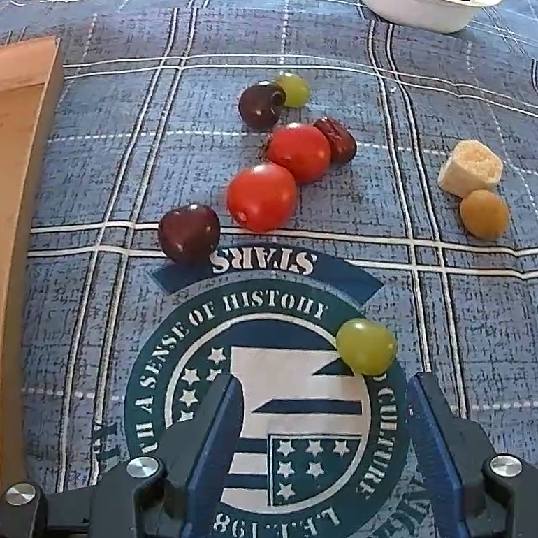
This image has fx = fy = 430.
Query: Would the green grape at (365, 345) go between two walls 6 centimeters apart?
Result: Yes
